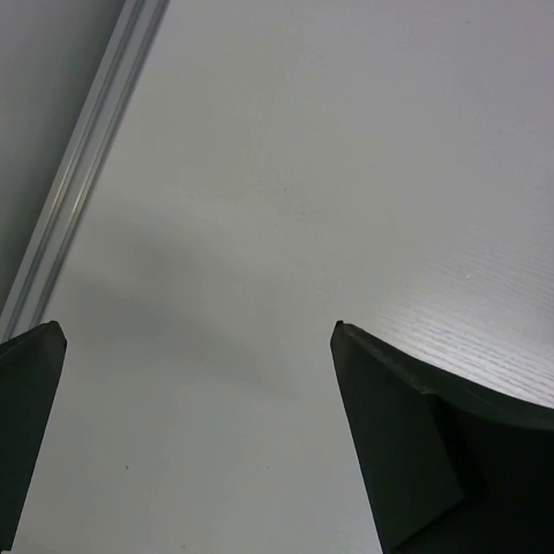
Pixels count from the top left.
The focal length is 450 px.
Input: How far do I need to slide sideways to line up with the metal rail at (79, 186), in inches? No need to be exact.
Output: 4 inches to the left
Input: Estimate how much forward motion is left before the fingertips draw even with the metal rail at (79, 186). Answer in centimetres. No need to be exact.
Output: about 22 centimetres
